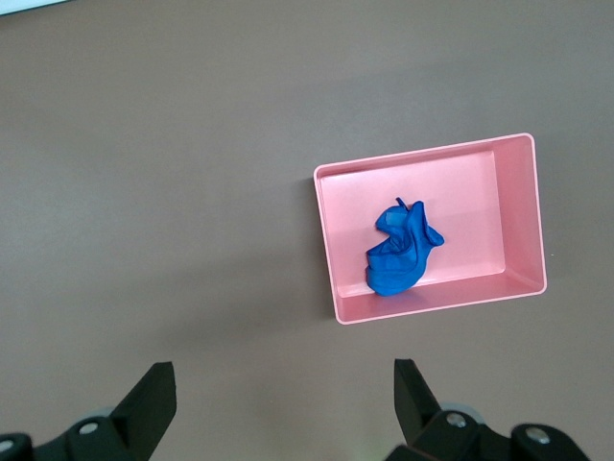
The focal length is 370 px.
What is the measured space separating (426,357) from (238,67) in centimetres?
59.8

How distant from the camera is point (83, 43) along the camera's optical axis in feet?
1.993

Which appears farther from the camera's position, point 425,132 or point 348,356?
point 348,356

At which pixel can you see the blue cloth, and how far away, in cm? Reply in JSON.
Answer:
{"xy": [401, 250], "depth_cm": 61.6}

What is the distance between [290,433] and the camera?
687 mm

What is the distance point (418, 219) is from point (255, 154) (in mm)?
293

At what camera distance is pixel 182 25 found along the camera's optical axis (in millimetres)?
602

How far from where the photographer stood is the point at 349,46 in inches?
23.74

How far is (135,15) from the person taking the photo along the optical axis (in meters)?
0.601

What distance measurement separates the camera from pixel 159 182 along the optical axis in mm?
634

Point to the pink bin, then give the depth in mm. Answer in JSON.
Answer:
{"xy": [432, 305], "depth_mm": 570}

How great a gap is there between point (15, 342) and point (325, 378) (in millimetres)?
570

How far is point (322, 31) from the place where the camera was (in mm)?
600

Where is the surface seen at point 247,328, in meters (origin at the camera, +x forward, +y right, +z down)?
(0.663, -0.110, 0.173)

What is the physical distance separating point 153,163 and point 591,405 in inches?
35.26

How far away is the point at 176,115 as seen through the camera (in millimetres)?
620

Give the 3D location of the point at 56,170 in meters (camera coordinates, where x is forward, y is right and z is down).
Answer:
(0.634, -0.436, -0.106)

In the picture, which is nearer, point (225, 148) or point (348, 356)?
point (225, 148)
